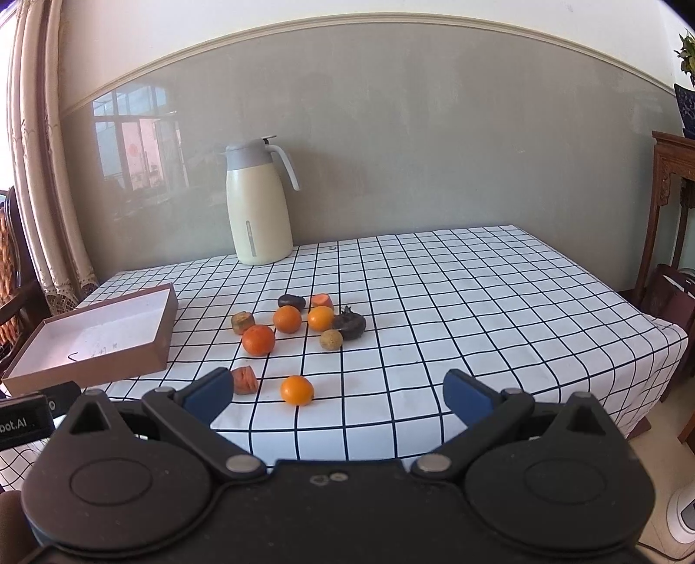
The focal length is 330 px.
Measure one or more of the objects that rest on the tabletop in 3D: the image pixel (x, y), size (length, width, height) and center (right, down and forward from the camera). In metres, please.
orange fruit: [295, 390], [0.034, 0.021, 0.026], [-0.050, 0.112, 0.311] m

